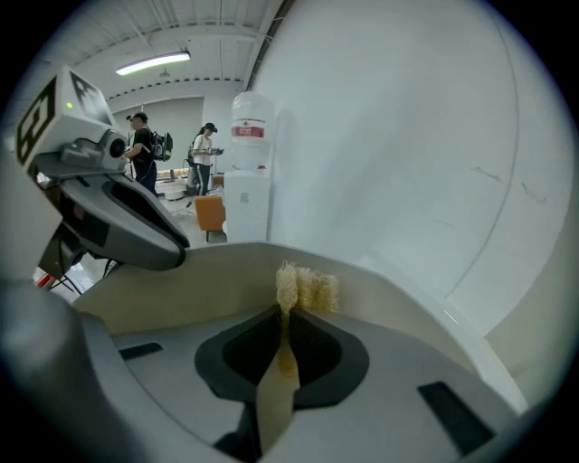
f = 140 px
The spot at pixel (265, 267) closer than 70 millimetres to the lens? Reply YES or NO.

NO

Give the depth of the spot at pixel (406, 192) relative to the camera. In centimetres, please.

Around 19 centimetres

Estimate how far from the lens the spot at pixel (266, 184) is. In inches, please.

Around 32 inches

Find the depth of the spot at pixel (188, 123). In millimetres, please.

Around 2290 millimetres

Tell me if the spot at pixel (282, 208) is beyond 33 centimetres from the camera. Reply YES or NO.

YES

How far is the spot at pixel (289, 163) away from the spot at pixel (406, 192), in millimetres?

Around 568 millimetres

